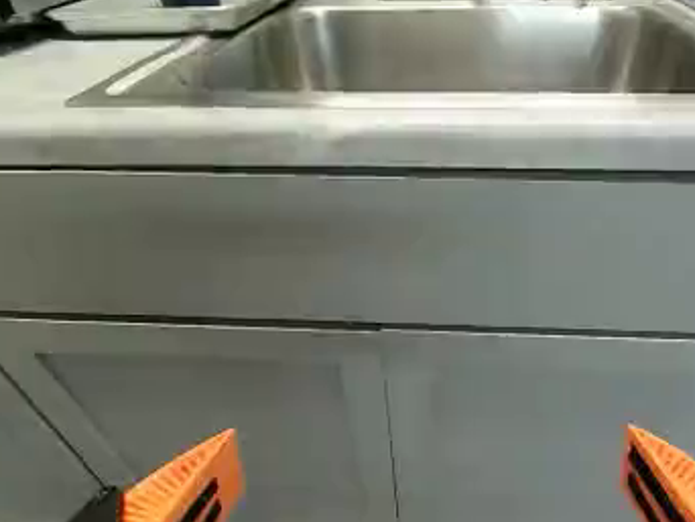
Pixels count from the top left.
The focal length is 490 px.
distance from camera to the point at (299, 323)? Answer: Approximately 51.5 cm
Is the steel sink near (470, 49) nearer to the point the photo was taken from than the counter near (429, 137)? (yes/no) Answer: No
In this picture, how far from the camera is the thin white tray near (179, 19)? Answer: Approximately 63.0 cm
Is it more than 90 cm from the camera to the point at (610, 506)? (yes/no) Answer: No
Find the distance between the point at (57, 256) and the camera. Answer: Approximately 50.8 cm
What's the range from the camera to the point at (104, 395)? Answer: Approximately 64.6 cm
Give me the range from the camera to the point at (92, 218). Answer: Approximately 47.1 cm
